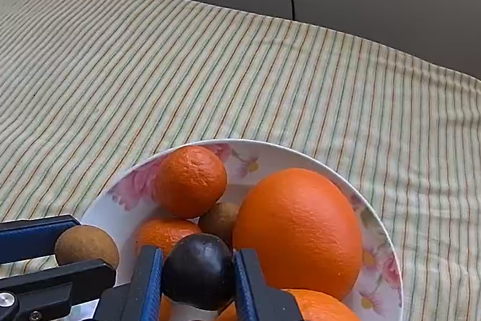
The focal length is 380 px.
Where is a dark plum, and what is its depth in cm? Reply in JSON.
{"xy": [198, 271], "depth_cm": 10.7}
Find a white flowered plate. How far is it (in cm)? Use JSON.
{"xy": [388, 267], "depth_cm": 17.8}
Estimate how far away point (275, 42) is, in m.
0.348
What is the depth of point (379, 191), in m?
0.243
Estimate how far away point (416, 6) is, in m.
0.414
